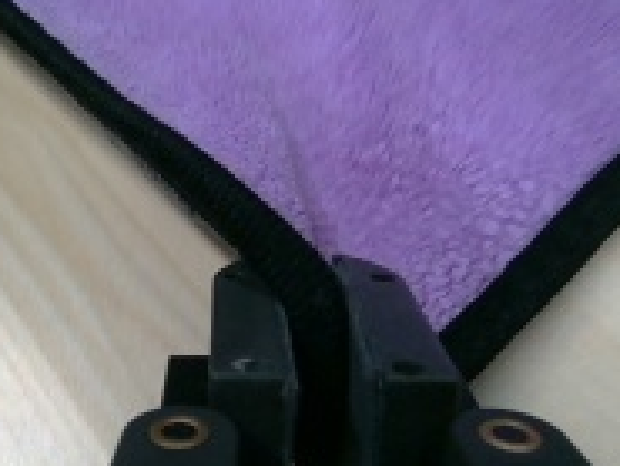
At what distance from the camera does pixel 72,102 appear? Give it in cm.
~17.0 cm
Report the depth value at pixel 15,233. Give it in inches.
~6.0 in
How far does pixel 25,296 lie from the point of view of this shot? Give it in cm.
~14.3 cm
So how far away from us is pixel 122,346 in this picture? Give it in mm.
~137 mm
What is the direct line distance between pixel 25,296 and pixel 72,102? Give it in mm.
~52 mm
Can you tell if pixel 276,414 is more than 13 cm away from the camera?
no
